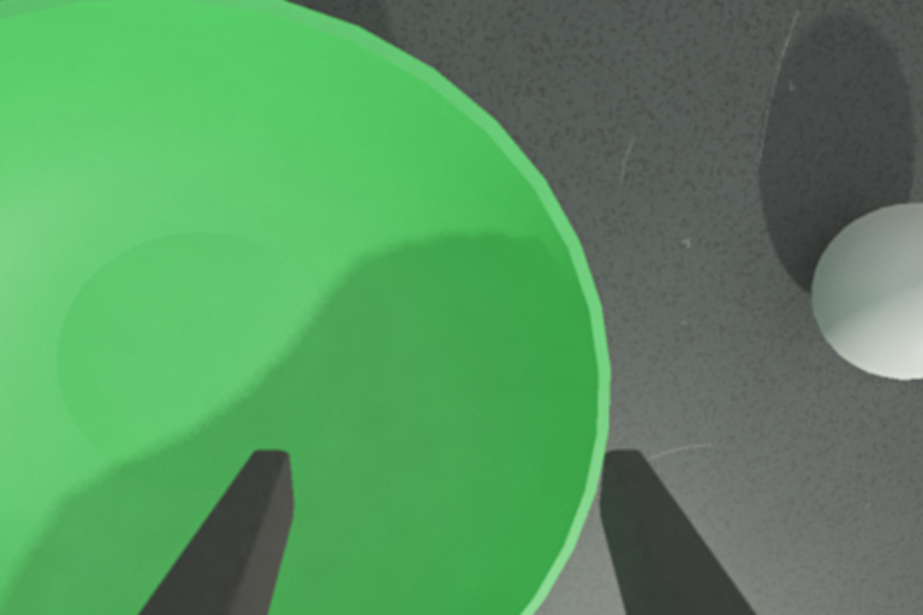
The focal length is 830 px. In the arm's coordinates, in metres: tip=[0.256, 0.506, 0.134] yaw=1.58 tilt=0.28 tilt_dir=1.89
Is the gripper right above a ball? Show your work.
Ball: at (911, 291)
Spot straight below the gripper: (328, 266)
Offset right in the picture ≈ 0.167 m
Offset up in the picture ≈ -0.009 m
Picture right, in the arm's axes = (cos(yaw), sin(yaw)) = (cos(1.58), sin(1.58)) = (-0.009, 1.000)
Picture up, in the arm's axes = (-sin(yaw), cos(yaw)) = (-1.000, -0.009)
Move = offset right · picture right + offset up · picture up = 0.167 · (-0.009, 1.000) + (-0.009) · (-1.000, -0.009) = (0.007, 0.167) m
Goal = tip + move = (0.256, 0.506) + (0.007, 0.167) = (0.263, 0.673) m
Distance to move = √(0.007² + 0.167²) = 0.167 m
Lined up (within 0.02 m)? 0.167 ≥ 0.02, so no
